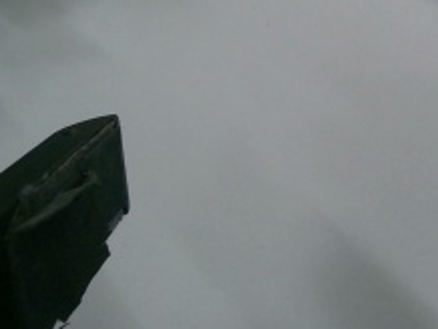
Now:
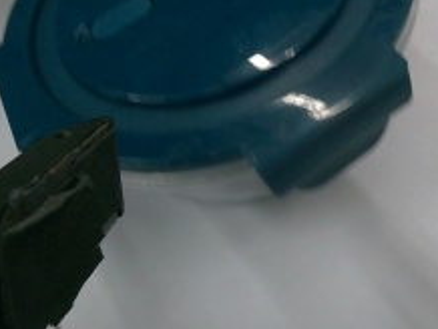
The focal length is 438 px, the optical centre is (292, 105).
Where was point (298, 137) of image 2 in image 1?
moved
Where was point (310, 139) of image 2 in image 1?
moved
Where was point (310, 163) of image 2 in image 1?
moved
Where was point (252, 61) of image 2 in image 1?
moved
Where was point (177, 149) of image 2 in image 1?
moved
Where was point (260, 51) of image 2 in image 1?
moved
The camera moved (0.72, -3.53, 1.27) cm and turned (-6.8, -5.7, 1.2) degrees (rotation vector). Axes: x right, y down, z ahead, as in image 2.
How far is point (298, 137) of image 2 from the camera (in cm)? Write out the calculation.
Same point in image 1: it moved, so can't triangulate
Depth by eye ≈ 11.2 cm
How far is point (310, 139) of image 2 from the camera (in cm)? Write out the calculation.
Same point in image 1: it moved, so can't triangulate
Depth by eye ≈ 11.3 cm
